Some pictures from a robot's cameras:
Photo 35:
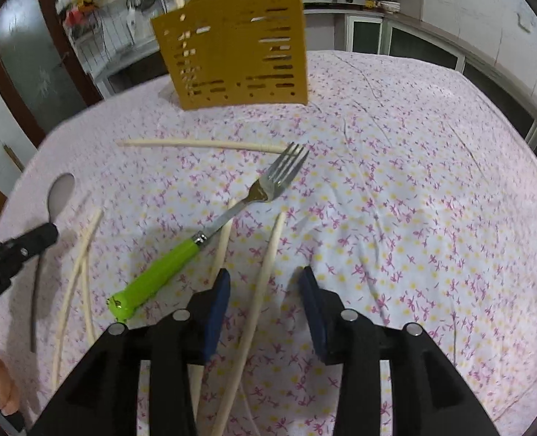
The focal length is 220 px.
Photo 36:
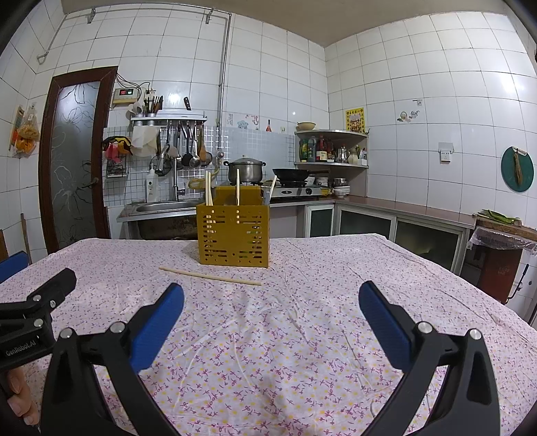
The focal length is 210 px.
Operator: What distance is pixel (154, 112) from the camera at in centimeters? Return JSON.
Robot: {"estimate_cm": 125.4}
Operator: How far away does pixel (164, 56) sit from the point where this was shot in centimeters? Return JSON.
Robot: {"estimate_cm": 121.8}
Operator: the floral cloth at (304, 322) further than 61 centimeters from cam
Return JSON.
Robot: {"estimate": false}
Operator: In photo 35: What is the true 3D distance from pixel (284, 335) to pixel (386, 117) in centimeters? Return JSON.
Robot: {"estimate_cm": 21.6}
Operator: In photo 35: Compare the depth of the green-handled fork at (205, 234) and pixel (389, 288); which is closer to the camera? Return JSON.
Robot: {"estimate": "pixel (389, 288)"}
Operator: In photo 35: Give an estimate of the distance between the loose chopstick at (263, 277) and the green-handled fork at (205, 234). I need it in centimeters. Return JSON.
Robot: {"estimate_cm": 4.8}
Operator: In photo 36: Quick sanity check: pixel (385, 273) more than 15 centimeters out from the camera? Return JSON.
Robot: {"estimate": true}
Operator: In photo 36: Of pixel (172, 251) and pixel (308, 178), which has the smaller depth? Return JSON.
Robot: {"estimate": "pixel (172, 251)"}
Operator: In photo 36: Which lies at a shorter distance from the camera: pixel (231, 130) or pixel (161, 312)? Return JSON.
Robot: {"estimate": "pixel (161, 312)"}
